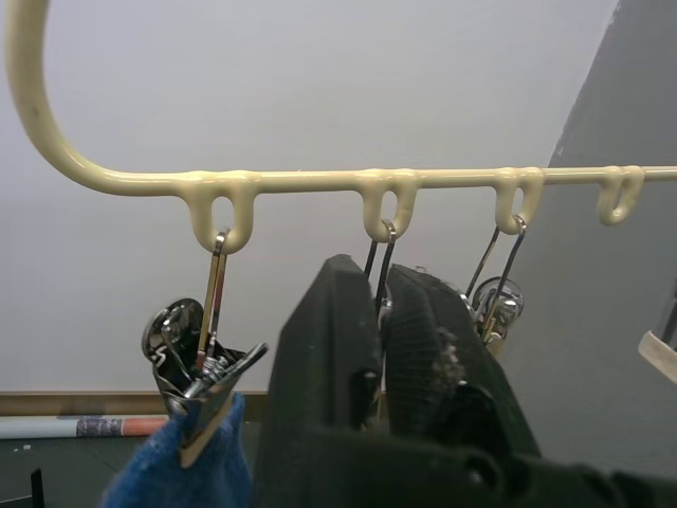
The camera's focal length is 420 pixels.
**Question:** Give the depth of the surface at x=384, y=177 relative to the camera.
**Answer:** 14.3cm.

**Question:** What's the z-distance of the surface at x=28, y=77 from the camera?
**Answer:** 10.5cm.

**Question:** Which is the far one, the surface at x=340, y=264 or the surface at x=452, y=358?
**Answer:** The surface at x=340, y=264.

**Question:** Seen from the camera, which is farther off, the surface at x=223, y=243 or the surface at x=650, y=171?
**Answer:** The surface at x=650, y=171.

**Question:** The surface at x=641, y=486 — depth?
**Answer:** 5.4cm.

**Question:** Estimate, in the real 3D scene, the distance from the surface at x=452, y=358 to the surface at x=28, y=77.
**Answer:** 12.2cm.

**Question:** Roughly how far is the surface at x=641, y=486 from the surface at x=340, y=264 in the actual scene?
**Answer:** 6.2cm.

